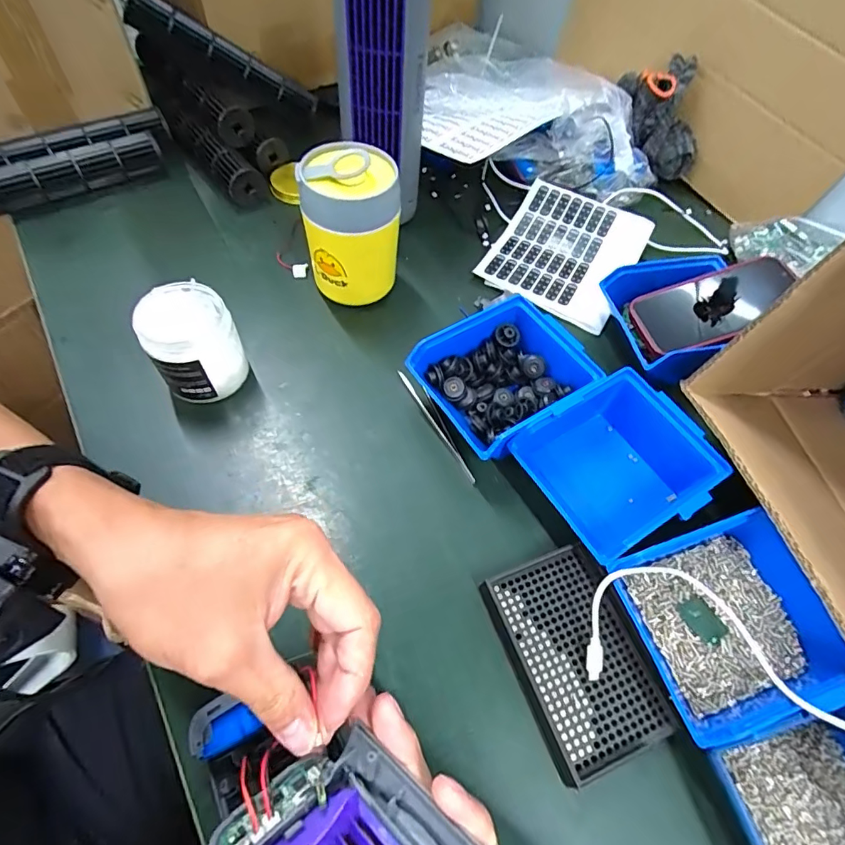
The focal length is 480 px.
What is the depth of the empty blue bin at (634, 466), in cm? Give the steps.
Edge pixels: (586, 391), (688, 519)
True size ~ 13.4 cm
Size in the image = sqrt((688 - 586)**2 + (519 - 391)**2) = 164 px
Depth = focal length * true size / size in the image = 480 * 13.4 / 164 = 39.2 cm
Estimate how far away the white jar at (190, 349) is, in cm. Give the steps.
Edge pixels: (159, 285), (225, 398)
True size ~ 11.6 cm
Size in the image = sqrt((225 - 159)**2 + (398 - 285)**2) = 131 px
Depth = focal length * true size / size in the image = 480 * 11.6 / 131 = 42.5 cm
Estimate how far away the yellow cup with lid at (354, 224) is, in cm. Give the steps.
Edge pixels: (341, 141), (365, 305)
True size ~ 16.7 cm
Size in the image = sqrt((365 - 341)**2 + (305 - 141)**2) = 166 px
Depth = focal length * true size / size in the image = 480 * 16.7 / 166 = 48.3 cm
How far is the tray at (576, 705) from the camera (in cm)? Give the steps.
Edge pixels: (527, 562), (626, 758)
True size ~ 15.7 cm
Size in the image = sqrt((626 - 527)**2 + (758 - 562)**2) = 220 px
Depth = focal length * true size / size in the image = 480 * 15.7 / 220 = 34.3 cm
